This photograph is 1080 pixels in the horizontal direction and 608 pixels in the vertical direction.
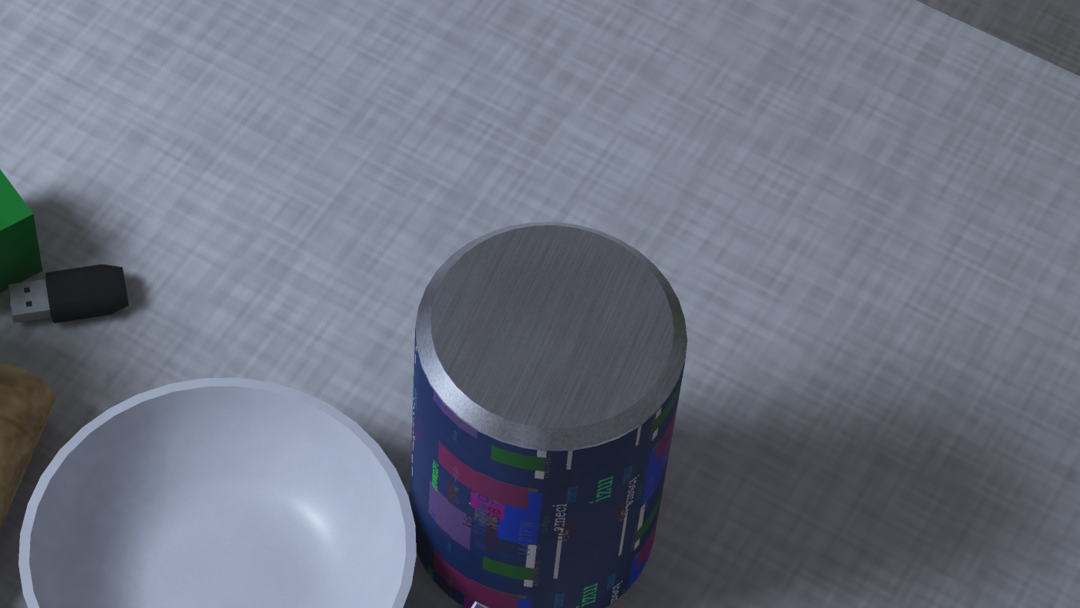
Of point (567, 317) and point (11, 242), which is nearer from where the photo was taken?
point (567, 317)

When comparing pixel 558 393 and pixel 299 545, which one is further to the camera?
pixel 299 545

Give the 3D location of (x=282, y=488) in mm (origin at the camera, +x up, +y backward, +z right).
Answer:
(-55, -866, -77)

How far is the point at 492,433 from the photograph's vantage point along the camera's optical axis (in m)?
0.77

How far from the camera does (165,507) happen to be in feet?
2.83

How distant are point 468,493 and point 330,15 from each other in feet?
0.79

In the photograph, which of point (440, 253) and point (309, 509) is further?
point (440, 253)

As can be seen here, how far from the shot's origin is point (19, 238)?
893 mm

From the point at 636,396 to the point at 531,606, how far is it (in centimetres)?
9.7

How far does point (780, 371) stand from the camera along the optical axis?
0.91m

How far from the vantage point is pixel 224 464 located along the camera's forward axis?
2.844 feet

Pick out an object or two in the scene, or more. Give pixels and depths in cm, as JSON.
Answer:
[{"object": "plug", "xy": [70, 295], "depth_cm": 89.9}]

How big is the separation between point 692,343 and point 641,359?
137mm

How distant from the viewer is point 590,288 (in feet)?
2.58

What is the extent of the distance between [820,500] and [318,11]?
0.808 ft

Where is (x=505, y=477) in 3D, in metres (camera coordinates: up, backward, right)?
(-0.047, -0.779, -0.009)

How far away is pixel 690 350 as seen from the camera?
91.0 centimetres

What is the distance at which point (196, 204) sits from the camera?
36.67 inches
